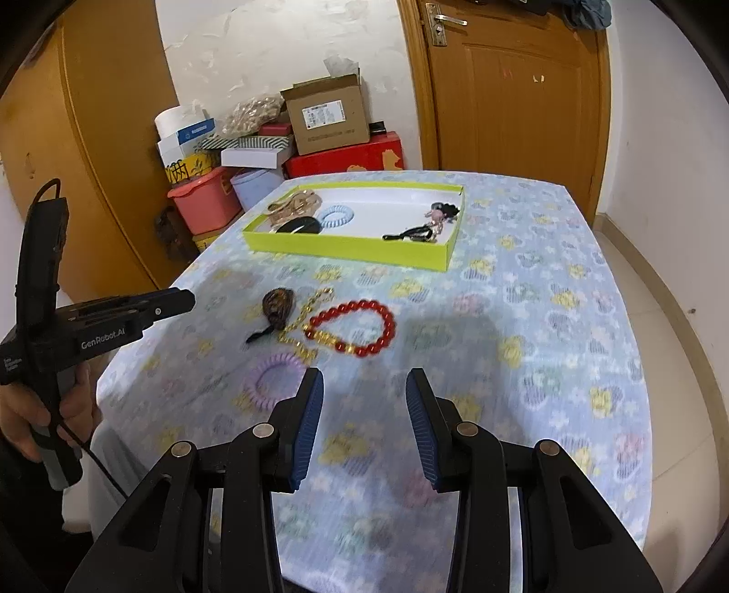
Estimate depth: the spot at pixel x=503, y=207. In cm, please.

35.0 cm, roughly.

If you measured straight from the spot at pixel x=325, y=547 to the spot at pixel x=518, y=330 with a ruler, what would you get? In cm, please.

It's about 21.6 cm.

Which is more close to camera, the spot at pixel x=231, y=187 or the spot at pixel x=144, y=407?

Going with the spot at pixel x=144, y=407.

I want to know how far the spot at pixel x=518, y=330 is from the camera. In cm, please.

Roughly 20.9 cm from the viewpoint.

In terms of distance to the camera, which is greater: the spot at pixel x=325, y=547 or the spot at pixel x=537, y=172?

The spot at pixel x=537, y=172 is deeper.

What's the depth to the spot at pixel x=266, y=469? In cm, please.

I'd say 6.4 cm.

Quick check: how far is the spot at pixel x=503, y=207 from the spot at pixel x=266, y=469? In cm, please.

I get 41.1 cm.

